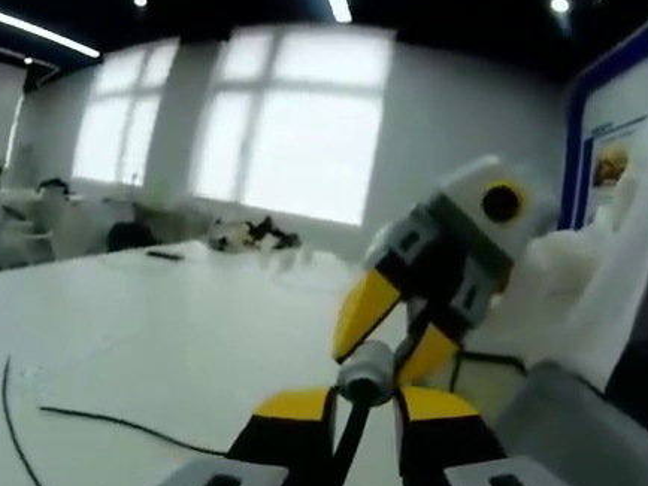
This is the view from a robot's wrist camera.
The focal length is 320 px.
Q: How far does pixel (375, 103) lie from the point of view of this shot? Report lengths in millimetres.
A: 2341 mm
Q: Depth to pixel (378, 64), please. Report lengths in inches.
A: 90.4 in
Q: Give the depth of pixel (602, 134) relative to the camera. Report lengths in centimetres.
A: 147.2 cm
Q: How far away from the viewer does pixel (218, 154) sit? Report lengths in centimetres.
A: 264.3 cm
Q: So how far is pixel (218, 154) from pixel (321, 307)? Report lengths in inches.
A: 83.8 in
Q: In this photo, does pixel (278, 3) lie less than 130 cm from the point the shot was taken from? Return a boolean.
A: false
